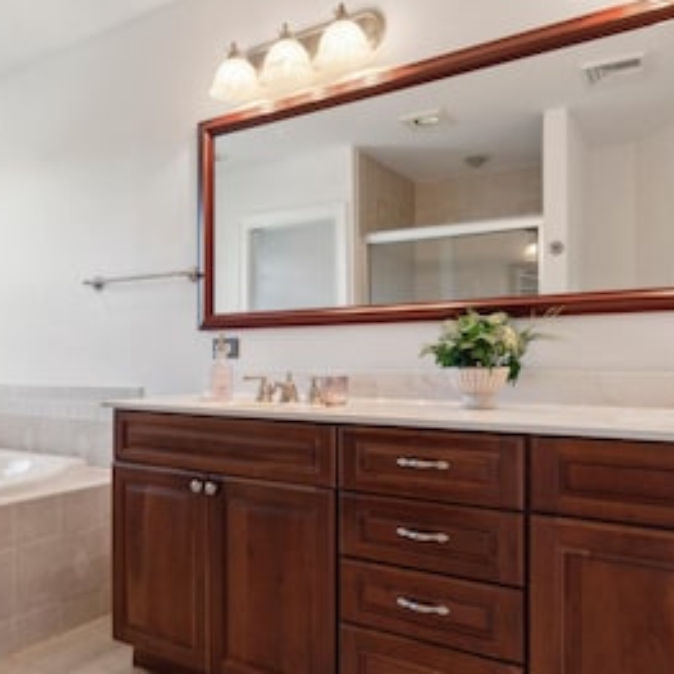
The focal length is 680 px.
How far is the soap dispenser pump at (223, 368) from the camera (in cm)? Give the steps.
Edges: (226, 335), (221, 400)
True size: about 22.4 cm
Apparent size = sqrt((226 - 221)^2 + (400 - 335)^2) = 65 px
Depth = focal length * true size / apparent size = 680 * 22.4 / 65 = 234.3 cm
